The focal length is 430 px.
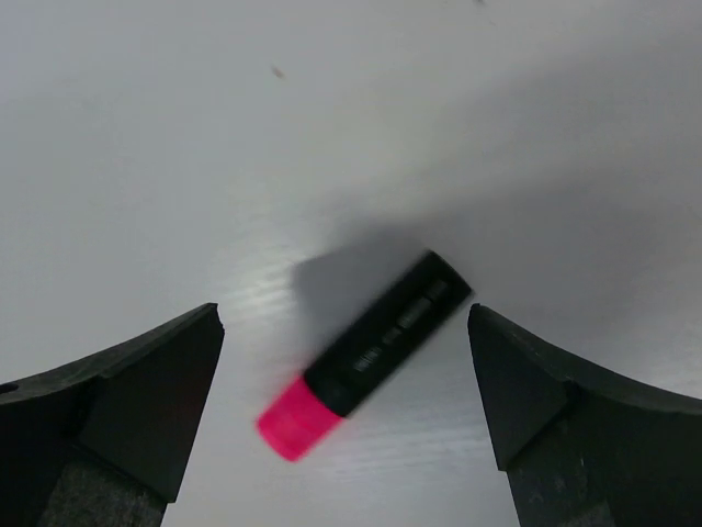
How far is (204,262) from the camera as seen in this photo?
192 mm

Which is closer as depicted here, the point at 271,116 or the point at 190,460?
the point at 271,116

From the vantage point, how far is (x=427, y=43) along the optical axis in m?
0.163

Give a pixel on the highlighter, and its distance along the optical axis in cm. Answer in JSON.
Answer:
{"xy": [368, 352], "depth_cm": 16.6}

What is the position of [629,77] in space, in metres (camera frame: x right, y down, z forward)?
(0.095, -0.065, 0.150)

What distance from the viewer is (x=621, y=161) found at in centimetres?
15.4

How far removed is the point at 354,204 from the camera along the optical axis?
0.175m

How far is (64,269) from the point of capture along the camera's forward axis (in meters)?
0.208

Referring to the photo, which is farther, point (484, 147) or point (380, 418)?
point (380, 418)

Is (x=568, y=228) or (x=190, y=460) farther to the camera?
(x=190, y=460)

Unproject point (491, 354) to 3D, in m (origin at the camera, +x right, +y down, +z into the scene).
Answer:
(0.038, 0.027, 0.123)

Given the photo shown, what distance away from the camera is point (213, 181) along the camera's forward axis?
0.187 m

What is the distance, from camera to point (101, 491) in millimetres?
82

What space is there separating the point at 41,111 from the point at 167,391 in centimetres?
17.3

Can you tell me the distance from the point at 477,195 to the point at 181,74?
0.136 metres

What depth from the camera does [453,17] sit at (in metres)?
0.160

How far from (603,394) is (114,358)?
99mm

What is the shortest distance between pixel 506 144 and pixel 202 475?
0.660 ft
